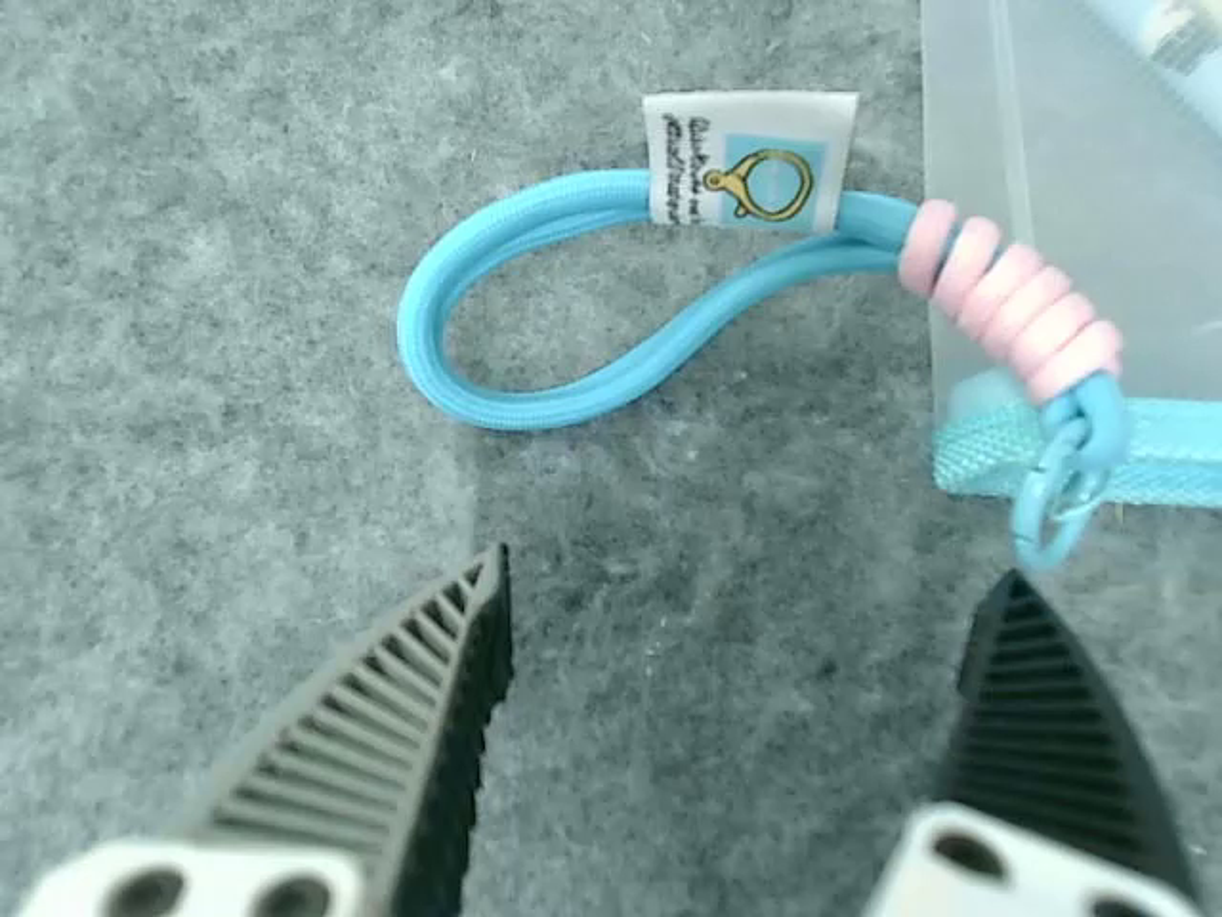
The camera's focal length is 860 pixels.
Q: narrower than 5 cm, the paper tag at pixel (753, 161)? Write 1 for yes and 0 for no.
A: 1
